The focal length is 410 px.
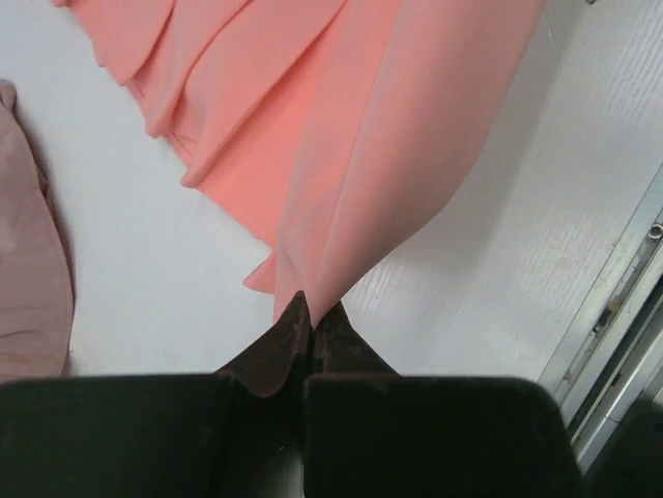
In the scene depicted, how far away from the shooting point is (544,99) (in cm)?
24.3

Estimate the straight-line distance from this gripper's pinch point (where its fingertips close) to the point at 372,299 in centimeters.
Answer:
15.9

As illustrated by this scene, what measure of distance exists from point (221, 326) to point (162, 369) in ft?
0.29

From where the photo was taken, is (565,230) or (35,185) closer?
(565,230)

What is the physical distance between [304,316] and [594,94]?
0.23 metres

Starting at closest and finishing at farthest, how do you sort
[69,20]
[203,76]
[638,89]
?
[638,89], [203,76], [69,20]

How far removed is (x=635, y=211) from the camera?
23.9 cm

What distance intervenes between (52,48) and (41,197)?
13.2cm

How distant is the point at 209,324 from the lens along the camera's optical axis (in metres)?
0.36

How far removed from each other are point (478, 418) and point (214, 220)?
32.5 centimetres

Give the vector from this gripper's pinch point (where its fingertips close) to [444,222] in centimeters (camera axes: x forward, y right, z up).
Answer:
(12.7, 8.1, 3.8)

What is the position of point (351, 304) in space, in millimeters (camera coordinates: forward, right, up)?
(310, 13, -38)

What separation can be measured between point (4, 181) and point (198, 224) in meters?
0.18

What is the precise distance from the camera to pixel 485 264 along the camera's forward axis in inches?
10.76

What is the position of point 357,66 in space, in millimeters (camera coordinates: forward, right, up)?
(235, 14, 109)

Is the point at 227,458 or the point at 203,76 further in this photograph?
the point at 203,76

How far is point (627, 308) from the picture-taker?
25.1 cm

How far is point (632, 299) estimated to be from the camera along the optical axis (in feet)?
0.82

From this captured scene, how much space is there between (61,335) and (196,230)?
0.694 ft

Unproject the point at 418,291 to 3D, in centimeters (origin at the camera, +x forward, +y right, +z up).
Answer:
(29.2, 6.0, -2.6)

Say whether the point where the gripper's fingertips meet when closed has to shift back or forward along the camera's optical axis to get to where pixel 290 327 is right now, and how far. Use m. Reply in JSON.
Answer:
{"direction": "back", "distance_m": 0.044}

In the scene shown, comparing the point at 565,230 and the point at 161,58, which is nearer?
the point at 565,230

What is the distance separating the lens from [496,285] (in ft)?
0.90

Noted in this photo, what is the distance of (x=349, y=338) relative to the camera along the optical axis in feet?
0.32

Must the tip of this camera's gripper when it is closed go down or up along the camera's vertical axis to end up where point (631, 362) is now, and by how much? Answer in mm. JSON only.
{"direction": "down", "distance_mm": 53}

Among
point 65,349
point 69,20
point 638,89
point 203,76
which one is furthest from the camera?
point 65,349

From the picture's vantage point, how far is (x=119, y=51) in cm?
30.4
